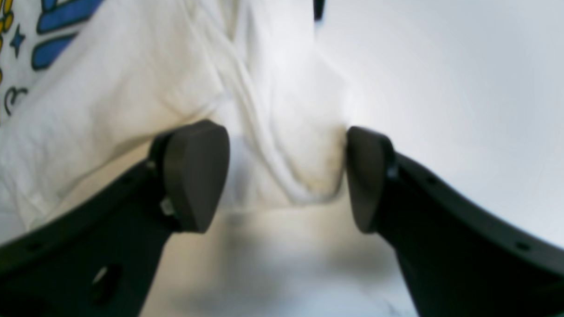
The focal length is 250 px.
viewer distance to point column 241, row 44 (centimetres)	12
viewer distance to point column 545, row 41 (centimetres)	10
viewer distance to point column 202, row 34 (centimetres)	12
viewer distance to point column 335, row 48 (centimetres)	12
